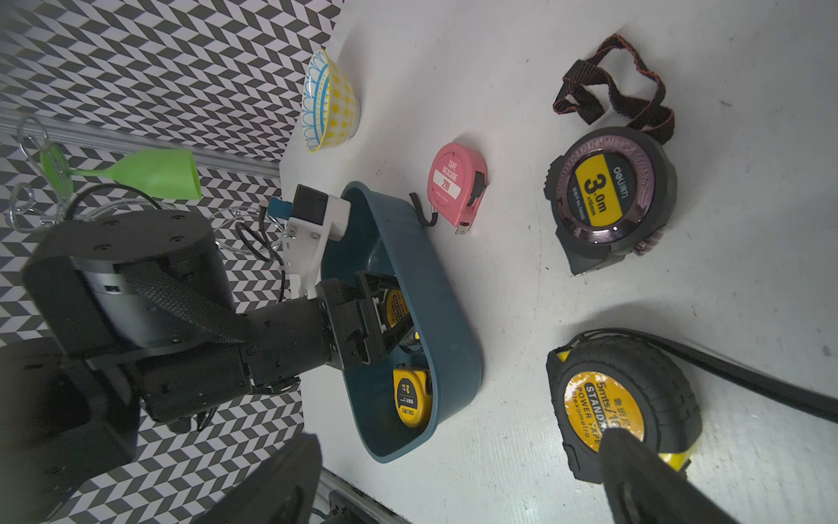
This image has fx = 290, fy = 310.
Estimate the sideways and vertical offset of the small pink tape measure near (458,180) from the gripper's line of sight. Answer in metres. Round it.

right by 0.01 meters, up by 0.04 meters

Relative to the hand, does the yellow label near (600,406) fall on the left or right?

right

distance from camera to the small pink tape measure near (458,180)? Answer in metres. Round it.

0.24 meters

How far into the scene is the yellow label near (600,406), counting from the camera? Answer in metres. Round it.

0.15 meters

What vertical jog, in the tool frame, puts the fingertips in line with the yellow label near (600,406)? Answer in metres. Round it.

down by 0.04 meters

